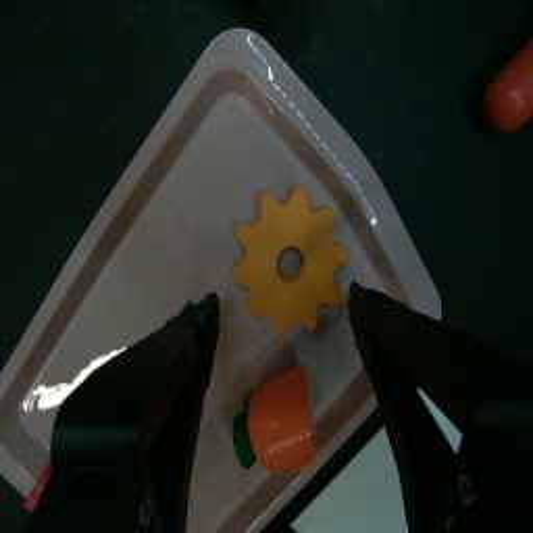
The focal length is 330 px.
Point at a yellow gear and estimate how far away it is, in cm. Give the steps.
Position in the image: (294, 292)
Edges: (233, 271), (344, 250)
Span in pixels = √((344 - 233)² + (271 - 250)²) = 113 px
True span ≈ 5.3 cm
Distance = focal length × true span / span in pixels = 330 × 5.3 / 113 = 15.5 cm
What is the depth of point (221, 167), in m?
0.15
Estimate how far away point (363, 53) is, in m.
0.14
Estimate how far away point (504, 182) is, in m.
0.16
